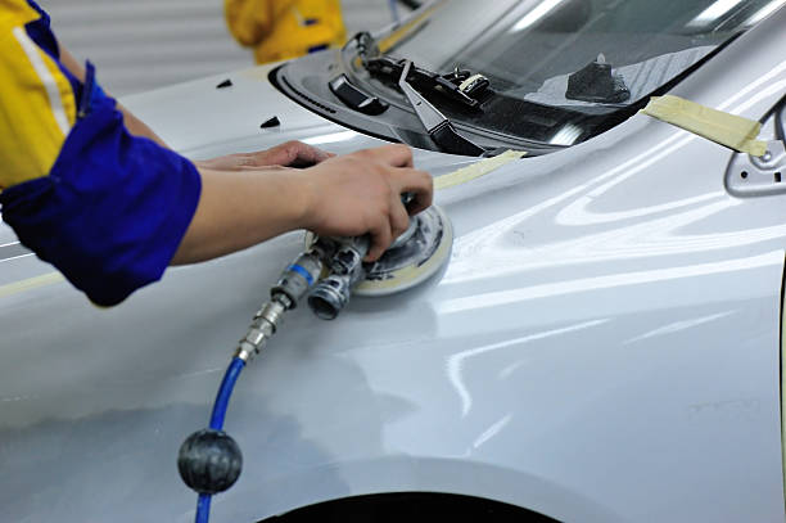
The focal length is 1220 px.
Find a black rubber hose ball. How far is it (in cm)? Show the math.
Pixel: (209, 461)
Edge pixels: (177, 456), (242, 465)
Size in pixels = sqrt((242 - 177)^2 + (465 - 456)^2) = 66 px
Actual size ≈ 6.6 cm
Distance = focal length * actual size / size in pixels = 1220 * 6.6 / 66 = 122.0 cm
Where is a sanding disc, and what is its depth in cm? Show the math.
Pixel: (411, 256)
Edge pixels: (356, 294), (450, 221)
Size in pixels = sqrt((450 - 356)^2 + (294 - 221)^2) = 119 px
Actual size ≈ 14.1 cm
Distance = focal length * actual size / size in pixels = 1220 * 14.1 / 119 = 144.6 cm
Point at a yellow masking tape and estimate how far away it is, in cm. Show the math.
Pixel: (708, 124)
Edge pixels: (649, 103), (766, 144)
Size in pixels = sqrt((766 - 649)^2 + (144 - 103)^2) = 124 px
Actual size ≈ 15.0 cm
Distance = focal length * actual size / size in pixels = 1220 * 15.0 / 124 = 147.6 cm
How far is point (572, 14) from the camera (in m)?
1.85
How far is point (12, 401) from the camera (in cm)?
143.0
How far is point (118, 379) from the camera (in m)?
1.43
